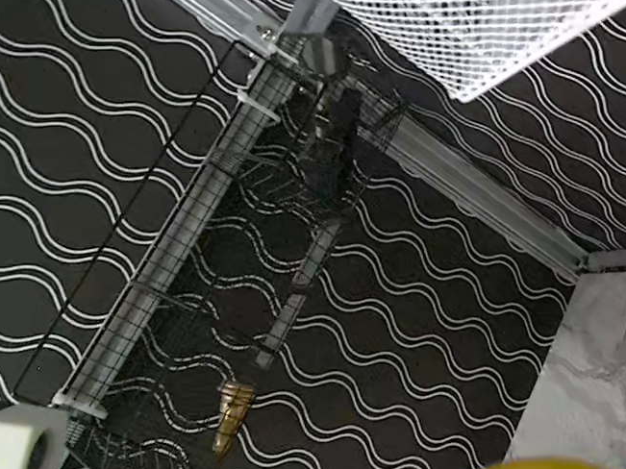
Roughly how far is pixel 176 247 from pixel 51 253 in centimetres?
10.0

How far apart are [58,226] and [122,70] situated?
14.7cm

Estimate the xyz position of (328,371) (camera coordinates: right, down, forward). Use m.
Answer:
(0.022, 0.137, 0.709)

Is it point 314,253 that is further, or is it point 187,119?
point 187,119

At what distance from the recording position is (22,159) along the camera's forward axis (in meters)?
0.670

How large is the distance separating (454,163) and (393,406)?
265mm

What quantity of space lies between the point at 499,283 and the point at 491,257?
3.3cm

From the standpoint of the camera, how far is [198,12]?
70.9 centimetres

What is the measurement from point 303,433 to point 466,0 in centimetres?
53.3

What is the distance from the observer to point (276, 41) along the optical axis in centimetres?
65.0

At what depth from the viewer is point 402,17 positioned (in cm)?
28.6

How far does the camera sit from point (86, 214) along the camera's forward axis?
67.7 cm

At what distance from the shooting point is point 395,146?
73.7 centimetres

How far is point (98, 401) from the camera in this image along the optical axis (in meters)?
0.627

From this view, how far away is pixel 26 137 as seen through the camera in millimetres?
673

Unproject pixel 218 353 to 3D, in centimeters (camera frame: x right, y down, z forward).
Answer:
(-8.2, 11.0, 69.0)

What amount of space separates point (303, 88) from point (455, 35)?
450mm

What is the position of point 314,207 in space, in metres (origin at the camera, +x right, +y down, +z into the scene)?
(0.008, -0.023, 0.626)

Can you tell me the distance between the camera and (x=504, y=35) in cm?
24.8

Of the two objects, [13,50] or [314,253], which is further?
[13,50]
